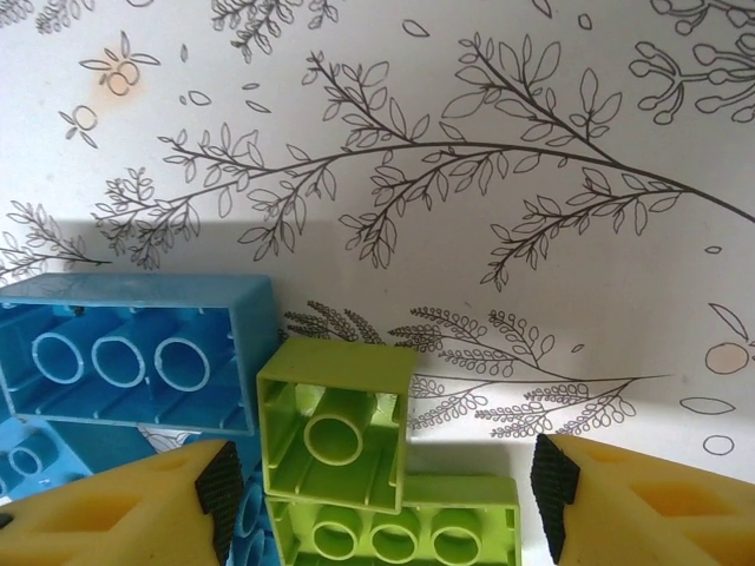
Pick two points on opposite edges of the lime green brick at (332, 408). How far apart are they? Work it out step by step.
Actual size ≈ 3.7 cm
Endpoints: (323, 501), (339, 341)
Size in the image = √((339 - 323)² + (501 - 341)²) = 161 px
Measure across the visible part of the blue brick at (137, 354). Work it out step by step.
Actual size ≈ 3.6 cm
Endpoints: (137, 423), (139, 274)
Size in the image = √((139 - 137)² + (423 - 274)²) = 149 px
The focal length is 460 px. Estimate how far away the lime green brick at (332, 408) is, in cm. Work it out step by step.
Depth = focal length · actual size / size in the image = 460 · 3.7 / 161 = 10.6 cm
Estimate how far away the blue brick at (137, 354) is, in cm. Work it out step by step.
Depth = focal length · actual size / size in the image = 460 · 3.6 / 149 = 11.1 cm
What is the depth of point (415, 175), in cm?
10.1
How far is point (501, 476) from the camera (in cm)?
11.8
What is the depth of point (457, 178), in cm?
9.9
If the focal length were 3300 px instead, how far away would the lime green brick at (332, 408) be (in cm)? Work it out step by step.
Depth = focal length · actual size / size in the image = 3300 · 3.7 / 161 = 75.8 cm
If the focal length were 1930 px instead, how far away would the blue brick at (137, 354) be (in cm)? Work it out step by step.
Depth = focal length · actual size / size in the image = 1930 · 3.6 / 149 = 46.6 cm
